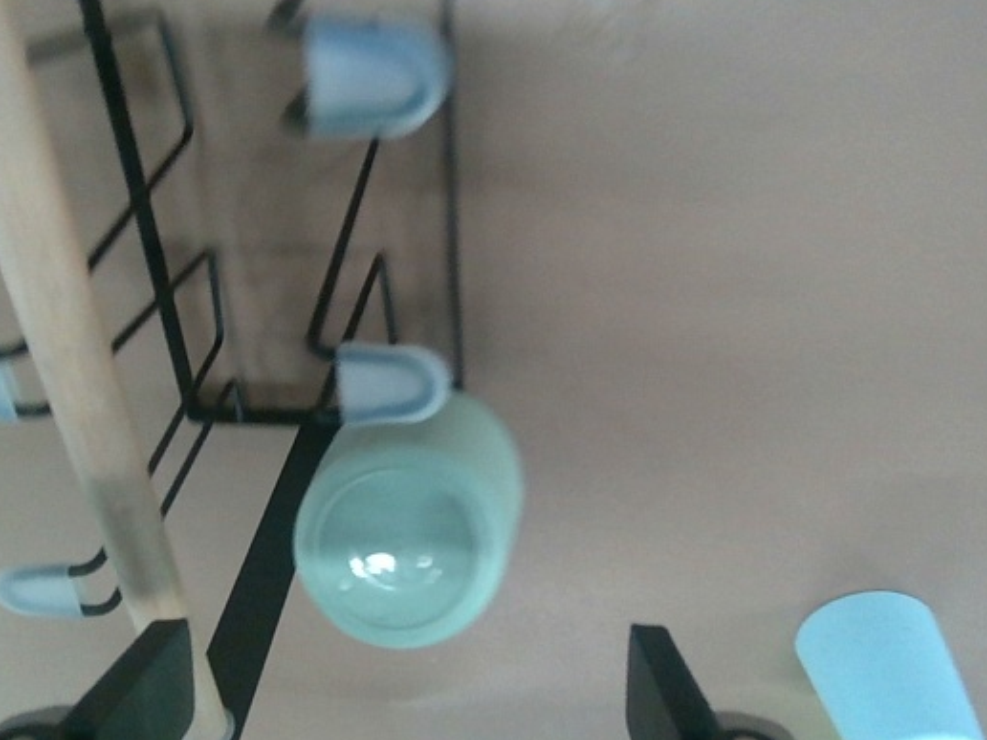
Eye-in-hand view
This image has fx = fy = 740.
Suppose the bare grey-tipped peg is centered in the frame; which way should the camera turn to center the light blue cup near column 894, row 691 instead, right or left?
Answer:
right
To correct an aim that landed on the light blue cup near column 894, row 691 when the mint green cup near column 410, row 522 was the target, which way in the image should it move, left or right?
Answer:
left
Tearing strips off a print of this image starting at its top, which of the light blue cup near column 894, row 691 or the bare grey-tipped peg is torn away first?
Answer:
the bare grey-tipped peg
